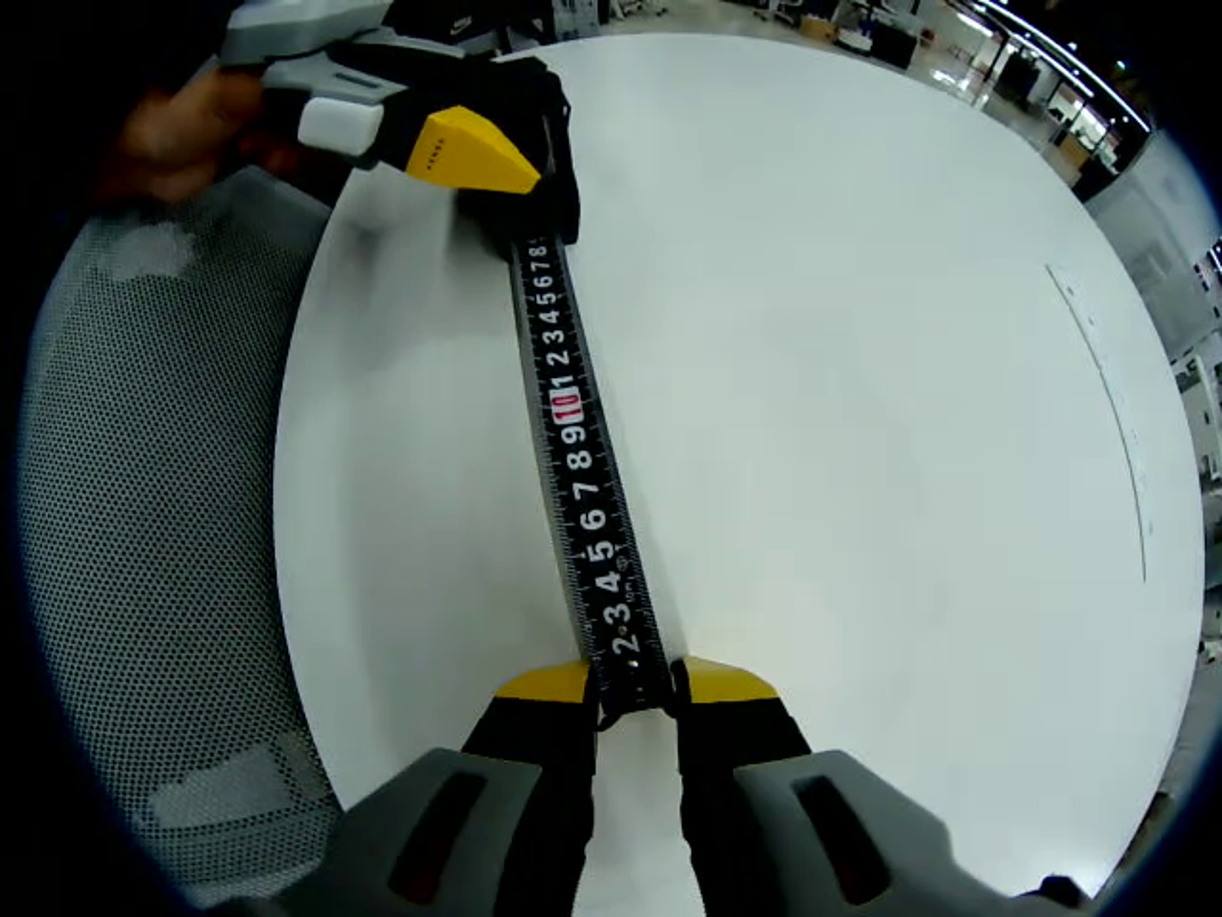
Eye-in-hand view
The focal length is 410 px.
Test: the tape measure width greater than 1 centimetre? Yes.
